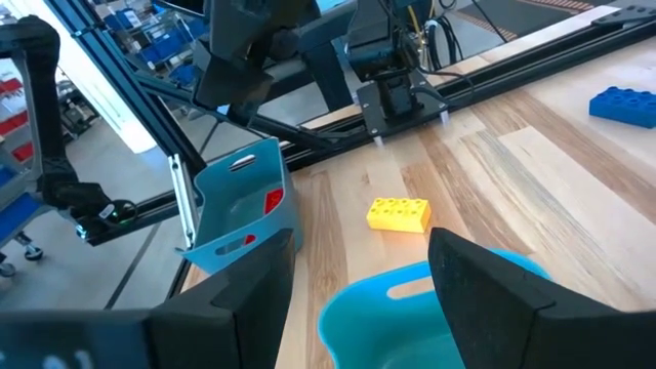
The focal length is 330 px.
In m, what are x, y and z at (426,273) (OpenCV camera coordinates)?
(0.065, 0.058, 0.226)

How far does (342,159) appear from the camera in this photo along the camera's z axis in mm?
536

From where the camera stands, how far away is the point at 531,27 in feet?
9.08

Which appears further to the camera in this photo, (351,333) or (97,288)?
(97,288)

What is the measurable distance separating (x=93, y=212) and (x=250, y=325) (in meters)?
0.69

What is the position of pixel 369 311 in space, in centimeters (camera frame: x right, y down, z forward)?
(2.7, 9.0, 24.1)

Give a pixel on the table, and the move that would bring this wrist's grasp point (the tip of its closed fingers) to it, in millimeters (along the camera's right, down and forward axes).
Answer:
(400, 250), offset (60, 47, 238)

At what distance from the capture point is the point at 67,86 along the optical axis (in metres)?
4.57

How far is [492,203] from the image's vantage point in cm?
34.7

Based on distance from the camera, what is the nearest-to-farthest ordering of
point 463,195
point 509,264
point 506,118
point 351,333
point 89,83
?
point 509,264 → point 351,333 → point 463,195 → point 506,118 → point 89,83

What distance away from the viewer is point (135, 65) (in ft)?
1.52

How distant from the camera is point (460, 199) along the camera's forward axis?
0.37 m

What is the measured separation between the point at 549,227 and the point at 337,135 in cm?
33.8

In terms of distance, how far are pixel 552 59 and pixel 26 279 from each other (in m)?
3.78

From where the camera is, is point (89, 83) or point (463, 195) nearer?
point (463, 195)

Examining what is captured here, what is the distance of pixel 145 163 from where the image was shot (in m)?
3.84

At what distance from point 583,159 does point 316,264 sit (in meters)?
0.31

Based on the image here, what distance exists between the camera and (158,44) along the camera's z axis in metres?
5.19
